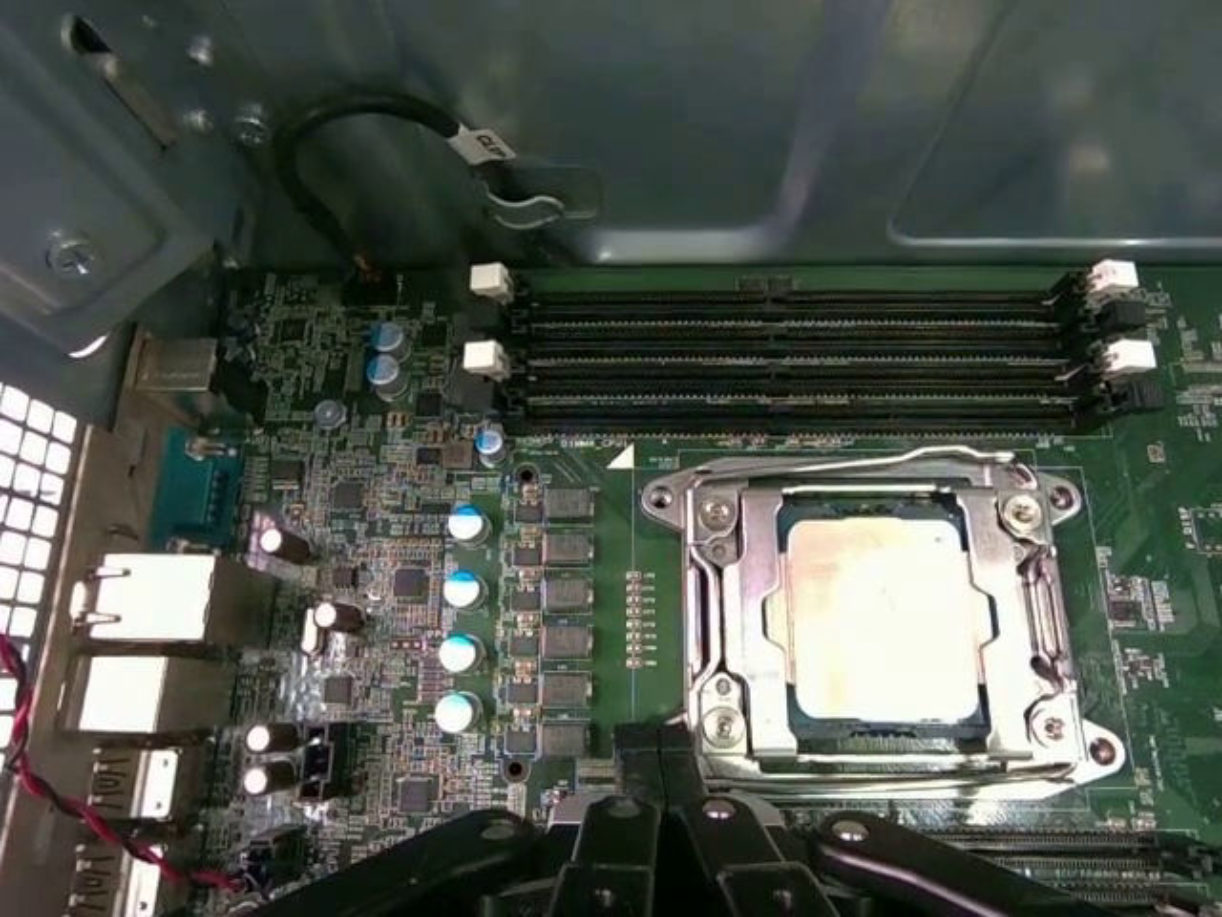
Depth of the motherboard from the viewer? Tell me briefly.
Looks like 7.2 in.
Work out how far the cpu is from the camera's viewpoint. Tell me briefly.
Roughly 6.5 in.
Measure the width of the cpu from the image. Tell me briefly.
Just about 1.9 in.
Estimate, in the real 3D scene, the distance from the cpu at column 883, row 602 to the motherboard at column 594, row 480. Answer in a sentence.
It's about 2.8 in.
